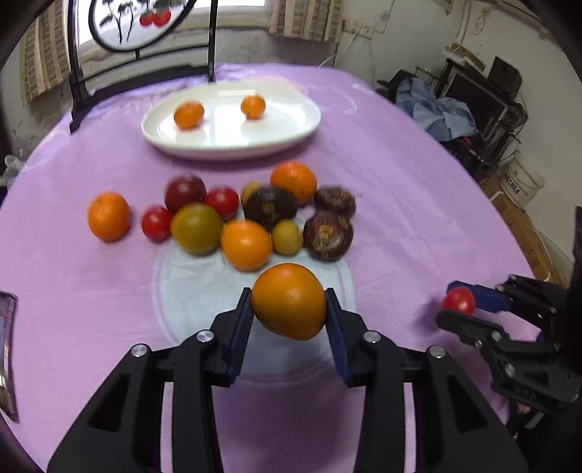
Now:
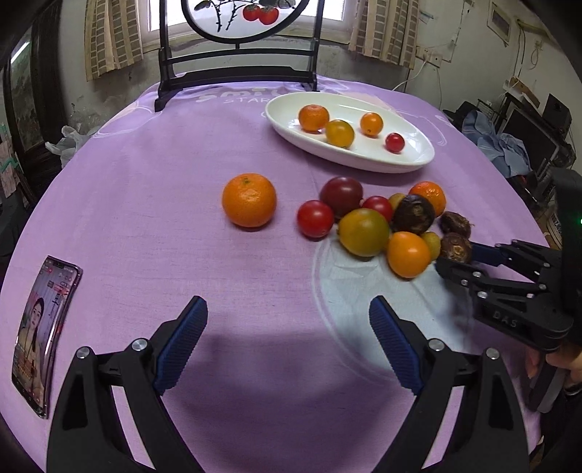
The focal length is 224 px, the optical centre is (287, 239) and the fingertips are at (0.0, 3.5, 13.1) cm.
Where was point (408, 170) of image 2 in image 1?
[281, 149]
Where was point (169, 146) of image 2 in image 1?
[72, 171]
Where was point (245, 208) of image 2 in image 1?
[99, 224]
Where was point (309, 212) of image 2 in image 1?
[147, 218]
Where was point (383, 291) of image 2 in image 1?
[220, 286]
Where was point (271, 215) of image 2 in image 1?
[127, 225]
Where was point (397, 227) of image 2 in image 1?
[246, 217]
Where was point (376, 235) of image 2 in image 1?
[203, 231]
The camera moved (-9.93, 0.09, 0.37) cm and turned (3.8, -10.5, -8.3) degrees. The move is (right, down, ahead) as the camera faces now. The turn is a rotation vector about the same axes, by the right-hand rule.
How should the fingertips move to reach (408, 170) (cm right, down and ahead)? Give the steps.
Same point in image 1: (281, 149)
Lens distortion: too large to triangulate
Depth by eye ≈ 22.7 cm
Right of the camera ≈ 14.2 cm
Down from the camera ≈ -8.1 cm
From the fingertips = (right, down, depth) - fingertips = (14.2, -8.1, 22.7) - (0.0, 3.5, 13.1) = (14.2, -11.6, 9.6) cm
Between the fingers? no
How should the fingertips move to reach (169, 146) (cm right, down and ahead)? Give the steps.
Same point in image 1: (72, 171)
Lens distortion: too large to triangulate
Depth by eye ≈ 25.9 cm
Right of the camera ≈ -16.3 cm
Down from the camera ≈ -12.8 cm
From the fingertips = (right, down, depth) - fingertips = (-16.3, -12.8, 25.9) - (0.0, 3.5, 13.1) = (-16.3, -16.3, 12.8) cm
Between the fingers? no
